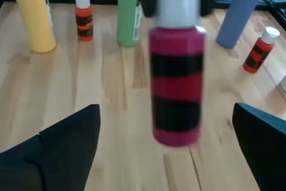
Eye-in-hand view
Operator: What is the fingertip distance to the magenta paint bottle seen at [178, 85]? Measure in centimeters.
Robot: 2.8
